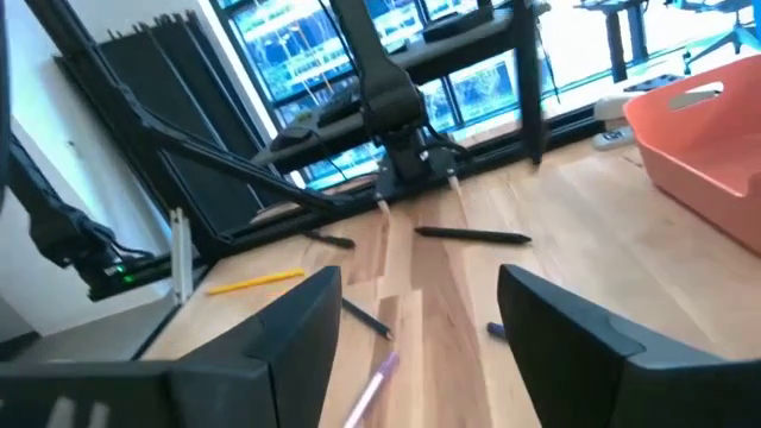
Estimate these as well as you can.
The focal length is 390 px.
Query: Say how the jaws should travel, in their own frame, to arrive at the thin dark stick seen at (350, 307). Use millimeters. Leave out the unit. Positive means left and up and forward.
Result: (+49, -165, +230)
Query: Tell me which way, left or right, the TCP should go for the black pen seen at (436, 232).
Result: right
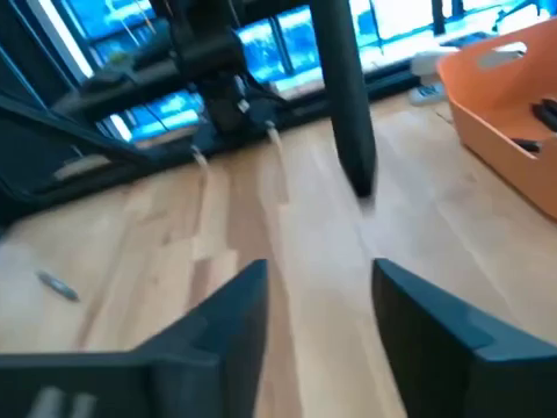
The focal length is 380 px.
Query: Say how the jaws should travel, in their own frame, to arrive at the grey pen. Use millimeters. Leave out the unit. Positive means left and up and forward.
Result: (+256, -153, +240)
